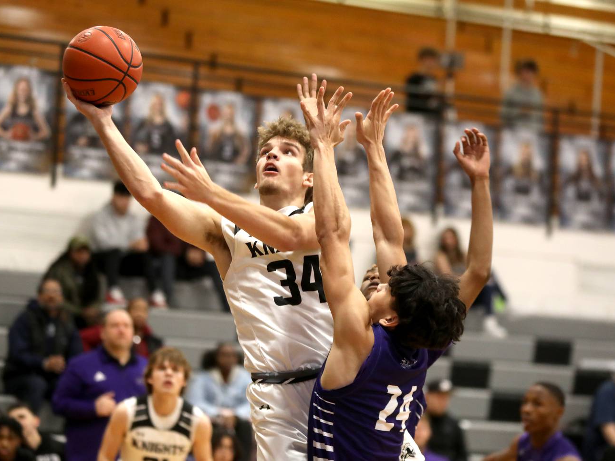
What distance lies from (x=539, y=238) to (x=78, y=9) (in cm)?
639

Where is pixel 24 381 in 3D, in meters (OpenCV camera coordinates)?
(-2.34, 1.25, 13.60)

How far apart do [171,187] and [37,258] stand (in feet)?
41.1

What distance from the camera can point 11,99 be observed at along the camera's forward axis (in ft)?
56.9

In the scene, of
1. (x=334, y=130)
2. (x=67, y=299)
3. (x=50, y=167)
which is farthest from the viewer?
(x=50, y=167)

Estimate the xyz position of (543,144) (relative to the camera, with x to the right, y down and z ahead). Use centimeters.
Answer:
(292, -107, 2042)

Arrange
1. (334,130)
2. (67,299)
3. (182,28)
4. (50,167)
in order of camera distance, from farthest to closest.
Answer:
(182,28) > (50,167) > (67,299) > (334,130)

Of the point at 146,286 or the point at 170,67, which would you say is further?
the point at 170,67

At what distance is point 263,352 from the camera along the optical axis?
22.2 feet

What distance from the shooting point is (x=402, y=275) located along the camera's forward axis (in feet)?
20.1

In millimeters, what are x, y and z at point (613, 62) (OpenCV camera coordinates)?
(4517, -2487, 24351)

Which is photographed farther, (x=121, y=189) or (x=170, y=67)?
(x=170, y=67)

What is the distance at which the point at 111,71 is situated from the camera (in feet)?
21.1

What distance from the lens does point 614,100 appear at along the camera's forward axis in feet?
78.6

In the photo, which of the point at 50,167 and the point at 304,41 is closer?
the point at 50,167

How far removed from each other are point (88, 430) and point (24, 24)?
8.69 meters

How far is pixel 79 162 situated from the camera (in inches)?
702

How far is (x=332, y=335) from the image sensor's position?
684 centimetres

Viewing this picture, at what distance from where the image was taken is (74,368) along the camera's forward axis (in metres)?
12.6

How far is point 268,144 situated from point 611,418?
8.89m

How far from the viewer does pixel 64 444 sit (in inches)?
498

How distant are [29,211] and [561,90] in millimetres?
9321

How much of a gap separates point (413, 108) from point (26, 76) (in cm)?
514
